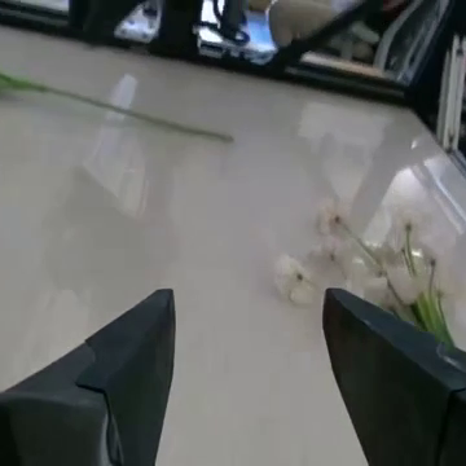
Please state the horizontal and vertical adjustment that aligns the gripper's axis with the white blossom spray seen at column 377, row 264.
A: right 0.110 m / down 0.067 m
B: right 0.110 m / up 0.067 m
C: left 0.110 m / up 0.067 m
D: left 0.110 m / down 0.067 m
A
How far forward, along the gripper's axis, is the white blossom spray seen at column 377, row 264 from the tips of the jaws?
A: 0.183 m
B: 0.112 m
A
